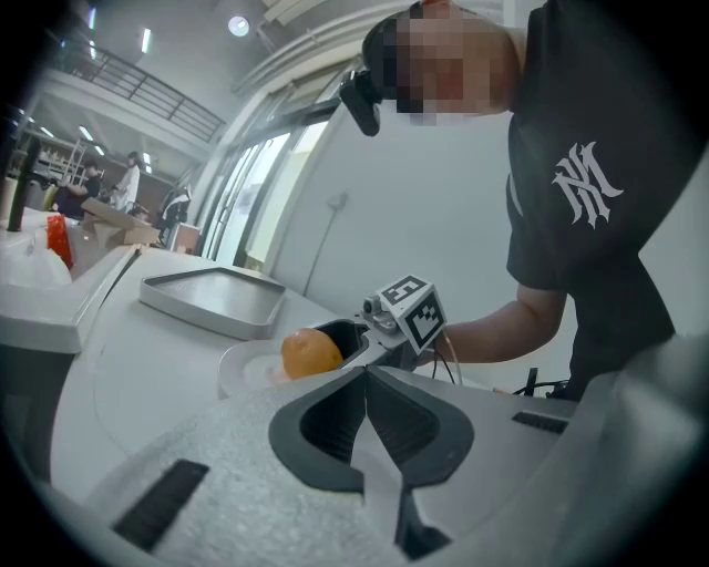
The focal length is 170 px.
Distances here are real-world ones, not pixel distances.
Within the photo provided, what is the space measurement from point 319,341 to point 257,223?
1.669 meters

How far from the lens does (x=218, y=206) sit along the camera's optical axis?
186.5 cm

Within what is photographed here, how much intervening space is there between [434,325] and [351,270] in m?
0.550

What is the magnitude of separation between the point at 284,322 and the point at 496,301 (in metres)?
0.678

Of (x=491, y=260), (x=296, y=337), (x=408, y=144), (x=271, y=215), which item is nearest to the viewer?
(x=296, y=337)

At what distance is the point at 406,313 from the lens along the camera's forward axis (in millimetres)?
166

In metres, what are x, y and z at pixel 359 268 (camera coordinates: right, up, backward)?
(0.005, 0.061, -0.700)

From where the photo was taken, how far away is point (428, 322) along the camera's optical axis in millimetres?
181

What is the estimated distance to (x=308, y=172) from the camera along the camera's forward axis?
2.788 ft

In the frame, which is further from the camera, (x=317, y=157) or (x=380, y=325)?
(x=317, y=157)

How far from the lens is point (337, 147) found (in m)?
0.792

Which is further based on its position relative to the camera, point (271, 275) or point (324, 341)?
point (271, 275)

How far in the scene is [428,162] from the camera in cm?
60.4

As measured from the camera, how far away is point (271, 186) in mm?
1369

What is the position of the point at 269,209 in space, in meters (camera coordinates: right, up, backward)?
(-0.809, 0.671, -1.348)

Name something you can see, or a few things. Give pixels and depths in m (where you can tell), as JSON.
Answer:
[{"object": "bun", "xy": [310, 354], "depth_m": 0.159}, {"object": "plate", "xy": [238, 372]}]

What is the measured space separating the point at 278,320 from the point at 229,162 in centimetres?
309.8

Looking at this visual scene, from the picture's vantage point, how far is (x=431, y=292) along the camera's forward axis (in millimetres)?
181
